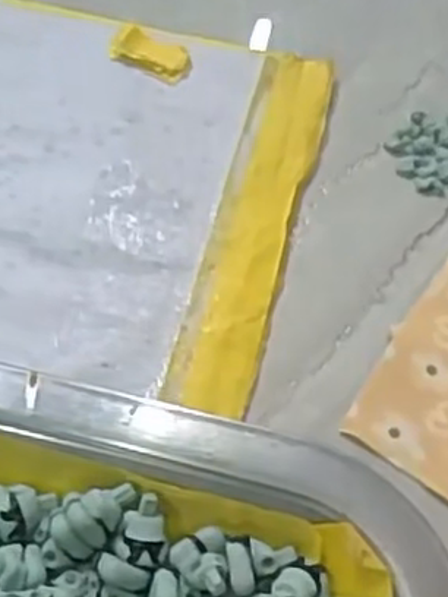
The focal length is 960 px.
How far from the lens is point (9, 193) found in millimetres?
251

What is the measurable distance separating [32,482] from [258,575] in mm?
51

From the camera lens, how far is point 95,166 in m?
0.259

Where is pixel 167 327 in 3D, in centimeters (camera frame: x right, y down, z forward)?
(-1.4, 0.7, 23.6)

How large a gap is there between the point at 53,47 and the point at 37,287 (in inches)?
3.47

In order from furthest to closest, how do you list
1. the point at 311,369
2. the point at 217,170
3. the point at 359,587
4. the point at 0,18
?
1. the point at 0,18
2. the point at 217,170
3. the point at 311,369
4. the point at 359,587

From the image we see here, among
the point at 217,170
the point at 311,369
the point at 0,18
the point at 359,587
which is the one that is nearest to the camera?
the point at 359,587

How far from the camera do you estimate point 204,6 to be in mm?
310

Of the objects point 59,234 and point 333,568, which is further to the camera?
point 59,234

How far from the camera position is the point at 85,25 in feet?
0.956

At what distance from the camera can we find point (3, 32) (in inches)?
11.33

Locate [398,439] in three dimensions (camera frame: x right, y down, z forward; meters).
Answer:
(0.040, 0.033, 0.229)

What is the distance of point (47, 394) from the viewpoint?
205 mm

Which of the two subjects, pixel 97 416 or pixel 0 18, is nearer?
pixel 97 416

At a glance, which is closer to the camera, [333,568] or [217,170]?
[333,568]

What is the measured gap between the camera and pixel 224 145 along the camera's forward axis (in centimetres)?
27.0

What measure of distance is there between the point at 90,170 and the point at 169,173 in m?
0.022

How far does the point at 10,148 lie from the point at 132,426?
9.8 cm

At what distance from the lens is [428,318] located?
248 millimetres

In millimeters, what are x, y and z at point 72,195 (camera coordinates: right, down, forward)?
(-40, -28, 253)

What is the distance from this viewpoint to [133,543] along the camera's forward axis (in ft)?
0.638

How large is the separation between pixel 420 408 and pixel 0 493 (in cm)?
10.1
